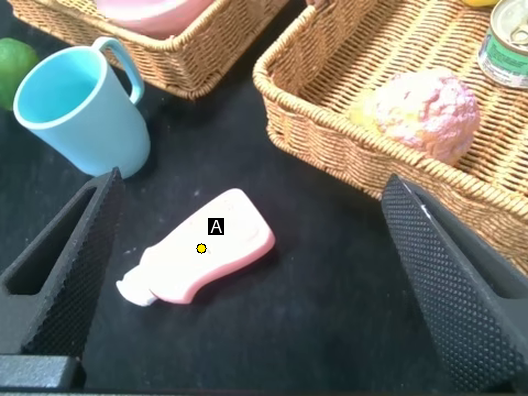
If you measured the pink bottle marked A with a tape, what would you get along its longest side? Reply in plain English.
0.112 m or so.

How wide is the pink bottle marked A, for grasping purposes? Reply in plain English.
Around 0.047 m, I'd say.

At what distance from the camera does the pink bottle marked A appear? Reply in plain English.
It's 0.250 m away.

